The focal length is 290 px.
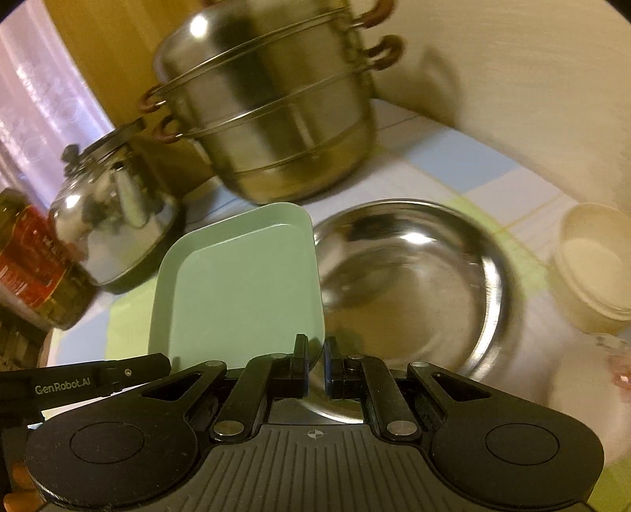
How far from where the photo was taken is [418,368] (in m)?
0.085

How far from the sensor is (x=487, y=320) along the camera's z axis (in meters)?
0.186

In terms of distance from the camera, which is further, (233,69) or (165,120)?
(165,120)

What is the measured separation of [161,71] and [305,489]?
377 millimetres

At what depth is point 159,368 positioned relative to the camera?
0.174 meters

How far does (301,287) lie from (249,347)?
0.155 feet

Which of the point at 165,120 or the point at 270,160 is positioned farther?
the point at 165,120

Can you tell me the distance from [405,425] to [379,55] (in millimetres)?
410

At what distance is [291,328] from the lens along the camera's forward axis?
16.4cm

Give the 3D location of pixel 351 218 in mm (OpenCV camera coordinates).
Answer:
(38, -51, 278)

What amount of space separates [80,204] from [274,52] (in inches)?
13.40

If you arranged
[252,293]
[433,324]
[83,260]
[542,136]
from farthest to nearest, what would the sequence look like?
[83,260] > [542,136] > [433,324] > [252,293]

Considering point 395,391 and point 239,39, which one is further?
point 239,39

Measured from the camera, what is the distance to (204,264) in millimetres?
213

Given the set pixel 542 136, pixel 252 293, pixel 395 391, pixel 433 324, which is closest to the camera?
pixel 395 391

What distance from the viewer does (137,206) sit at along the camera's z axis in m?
0.346

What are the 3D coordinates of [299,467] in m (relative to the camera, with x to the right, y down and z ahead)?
(-0.002, 0.036, 0.046)

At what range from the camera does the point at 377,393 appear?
72 millimetres

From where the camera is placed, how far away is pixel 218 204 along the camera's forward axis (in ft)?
1.549

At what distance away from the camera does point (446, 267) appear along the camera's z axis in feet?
0.761

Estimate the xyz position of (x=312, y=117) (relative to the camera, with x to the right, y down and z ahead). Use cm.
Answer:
(0.1, -16.8, 29.1)

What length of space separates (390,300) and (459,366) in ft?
0.278

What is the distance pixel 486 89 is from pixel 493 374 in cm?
34.9
